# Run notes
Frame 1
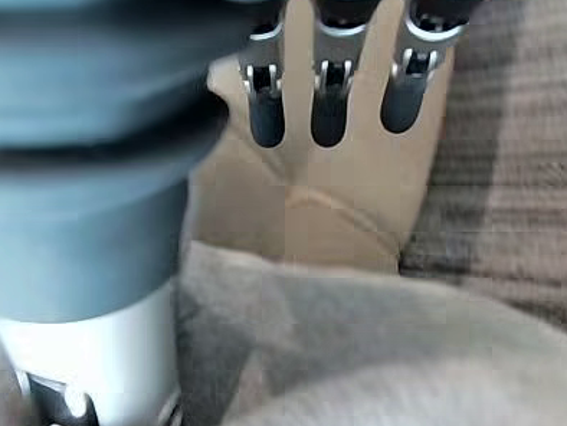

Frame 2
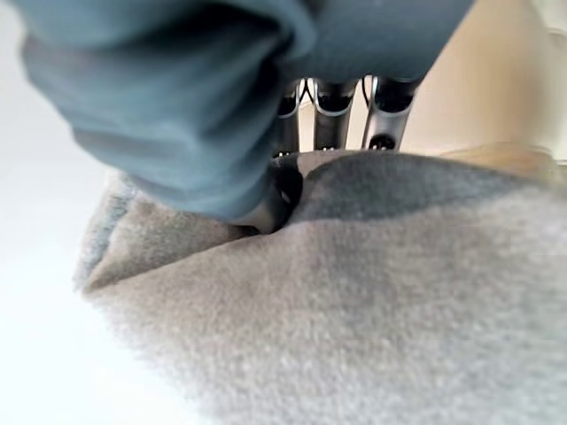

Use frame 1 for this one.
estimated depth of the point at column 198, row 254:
4.8 in.
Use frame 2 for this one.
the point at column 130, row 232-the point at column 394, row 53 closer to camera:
The point at column 394, row 53.
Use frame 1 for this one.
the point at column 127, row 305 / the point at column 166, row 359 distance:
0.9 in.
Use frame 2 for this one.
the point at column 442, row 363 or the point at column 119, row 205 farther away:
The point at column 119, row 205.
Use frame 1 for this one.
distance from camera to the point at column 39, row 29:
1.6 in.
